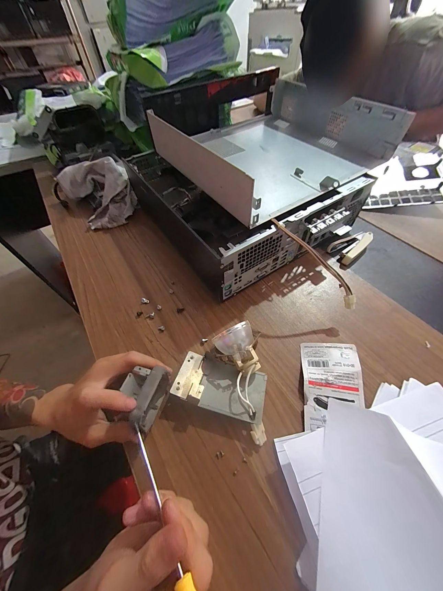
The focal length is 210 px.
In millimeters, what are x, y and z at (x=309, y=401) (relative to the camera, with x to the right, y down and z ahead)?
(106, 128, 255)

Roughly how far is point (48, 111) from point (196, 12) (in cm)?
42.2

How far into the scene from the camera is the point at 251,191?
263mm

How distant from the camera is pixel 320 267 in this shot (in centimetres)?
38.6

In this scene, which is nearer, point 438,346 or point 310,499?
point 310,499

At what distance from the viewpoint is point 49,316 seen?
1.263 meters

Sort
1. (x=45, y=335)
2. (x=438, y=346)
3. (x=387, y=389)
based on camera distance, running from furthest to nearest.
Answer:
1. (x=45, y=335)
2. (x=438, y=346)
3. (x=387, y=389)

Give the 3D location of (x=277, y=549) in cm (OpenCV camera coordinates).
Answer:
(5.1, 23.0, 19.2)

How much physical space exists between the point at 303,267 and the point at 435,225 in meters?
0.323

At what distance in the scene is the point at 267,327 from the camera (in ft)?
1.053

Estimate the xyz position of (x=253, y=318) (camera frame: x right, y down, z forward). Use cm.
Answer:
(5.0, 3.5, 33.0)

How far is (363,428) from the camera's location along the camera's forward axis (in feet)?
0.700

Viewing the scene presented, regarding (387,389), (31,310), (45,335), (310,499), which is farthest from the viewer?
(31,310)

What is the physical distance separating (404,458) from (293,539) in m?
0.127

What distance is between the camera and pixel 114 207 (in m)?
0.484

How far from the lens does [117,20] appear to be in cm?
45.0

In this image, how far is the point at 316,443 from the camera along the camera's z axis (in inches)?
8.49

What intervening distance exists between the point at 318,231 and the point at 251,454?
31.5 centimetres

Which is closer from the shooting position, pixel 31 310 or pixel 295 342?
pixel 295 342

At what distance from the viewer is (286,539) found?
0.641 feet

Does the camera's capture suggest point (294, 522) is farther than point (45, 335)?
No

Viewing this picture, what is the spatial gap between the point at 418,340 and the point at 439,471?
15.9 cm

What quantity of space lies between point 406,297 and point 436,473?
258mm
